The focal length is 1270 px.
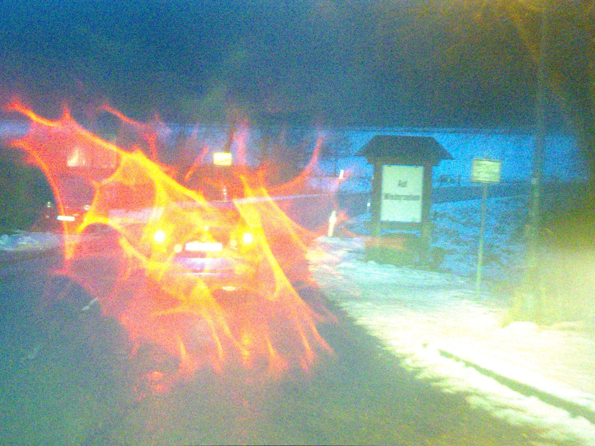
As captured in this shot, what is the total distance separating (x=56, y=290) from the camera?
20096 mm

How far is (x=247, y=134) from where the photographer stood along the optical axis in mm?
68308

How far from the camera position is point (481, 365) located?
1136cm

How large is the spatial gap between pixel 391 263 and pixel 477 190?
8.59m

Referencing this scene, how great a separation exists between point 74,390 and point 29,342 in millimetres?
3449

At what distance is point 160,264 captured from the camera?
59.1 feet

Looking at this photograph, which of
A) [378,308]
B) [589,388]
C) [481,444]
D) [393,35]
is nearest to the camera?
[481,444]

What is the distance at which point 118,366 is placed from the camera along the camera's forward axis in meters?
11.6

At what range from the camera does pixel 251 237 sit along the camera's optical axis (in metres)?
18.1

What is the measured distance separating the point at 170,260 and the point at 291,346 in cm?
479

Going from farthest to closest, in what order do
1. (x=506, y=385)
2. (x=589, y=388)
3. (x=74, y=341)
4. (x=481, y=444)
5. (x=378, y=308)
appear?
(x=378, y=308) > (x=74, y=341) > (x=506, y=385) > (x=589, y=388) > (x=481, y=444)

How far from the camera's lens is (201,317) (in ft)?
59.4

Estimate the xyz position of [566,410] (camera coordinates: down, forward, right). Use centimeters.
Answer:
(135, 926, 195)

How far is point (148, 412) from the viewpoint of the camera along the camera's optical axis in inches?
365

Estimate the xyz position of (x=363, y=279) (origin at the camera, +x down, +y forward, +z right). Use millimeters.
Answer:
(1084, 24547, 1278)

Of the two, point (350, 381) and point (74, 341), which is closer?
point (350, 381)

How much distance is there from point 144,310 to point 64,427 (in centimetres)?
952

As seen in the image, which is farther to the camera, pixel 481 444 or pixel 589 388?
pixel 589 388

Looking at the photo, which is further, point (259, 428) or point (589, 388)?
point (589, 388)

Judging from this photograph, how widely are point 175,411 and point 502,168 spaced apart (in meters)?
10.8

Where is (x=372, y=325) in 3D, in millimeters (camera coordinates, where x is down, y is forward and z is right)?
(1283, 16076, 942)

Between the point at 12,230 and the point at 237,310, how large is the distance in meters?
17.9

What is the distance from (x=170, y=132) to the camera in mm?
68187
